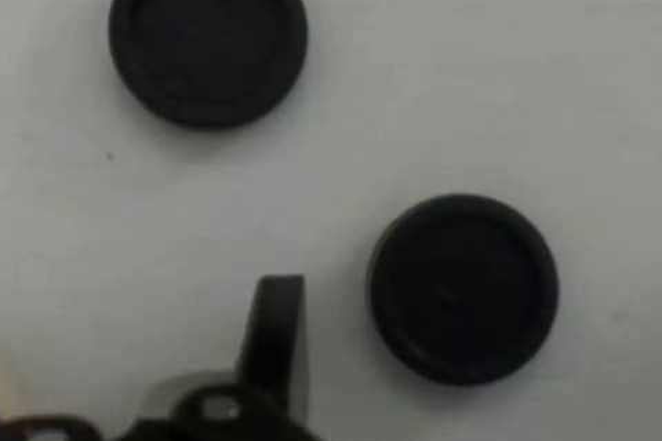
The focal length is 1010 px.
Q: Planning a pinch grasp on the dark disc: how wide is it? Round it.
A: Probably around 3 centimeters.
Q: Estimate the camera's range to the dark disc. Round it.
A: Roughly 16 centimeters.
